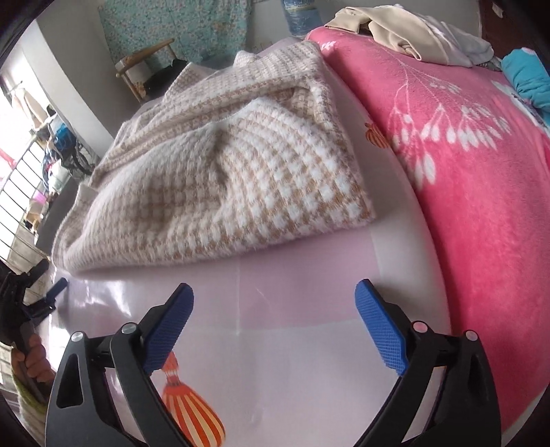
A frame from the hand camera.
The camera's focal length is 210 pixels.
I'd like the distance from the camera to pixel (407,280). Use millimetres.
Roughly 99 mm

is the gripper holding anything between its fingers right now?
no, it's empty

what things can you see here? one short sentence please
there's a fuzzy beige-and-white garment on a shiny pale surface, a bright pink patterned cloth, a bundle of cream fabric, a chair and two black gripper fingers.

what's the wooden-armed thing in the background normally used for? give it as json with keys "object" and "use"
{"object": "chair", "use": "sitting on"}

